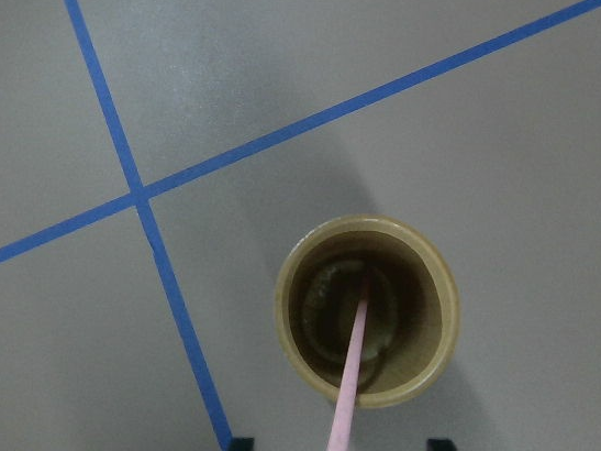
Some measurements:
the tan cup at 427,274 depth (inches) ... 9.3
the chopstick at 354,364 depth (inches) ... 8.9
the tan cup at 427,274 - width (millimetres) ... 79
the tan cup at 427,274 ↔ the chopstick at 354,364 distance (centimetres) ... 5.3
